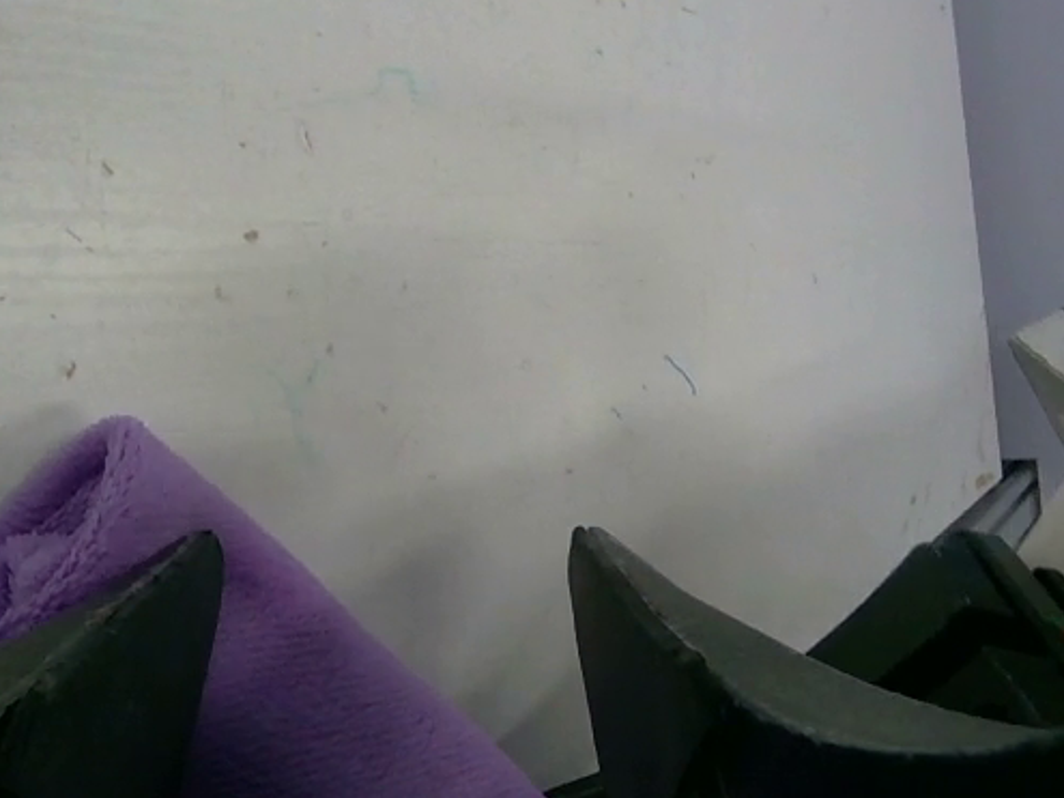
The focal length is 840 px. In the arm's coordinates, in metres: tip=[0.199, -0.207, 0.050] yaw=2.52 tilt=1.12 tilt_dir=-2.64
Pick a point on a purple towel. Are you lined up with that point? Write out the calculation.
Purple towel: pixel (344, 790)
Going straight down, the gripper lands at: (265, 533)
Error right in the picture: about 0.000 m
Error up in the picture: about -0.046 m
Picture right, in the arm's axes = (cos(yaw), sin(yaw)) = (cos(2.52), sin(2.52)) = (-0.813, 0.582)
Picture up, in the arm's axes = (-sin(yaw), cos(yaw)) = (-0.582, -0.813)
Move = error right * picture right + error up * picture up = 0.000 * (-0.813, 0.582) + (-0.046) * (-0.582, -0.813) = (0.027, 0.037) m
New position = tip + move = (0.199, -0.207) + (0.027, 0.037) = (0.226, -0.170) m
Distance to move = sqrt(0.027^2 + 0.037^2) = 0.046 m
Lined up (within 0.02 m)? 0.046 >= 0.02, so no
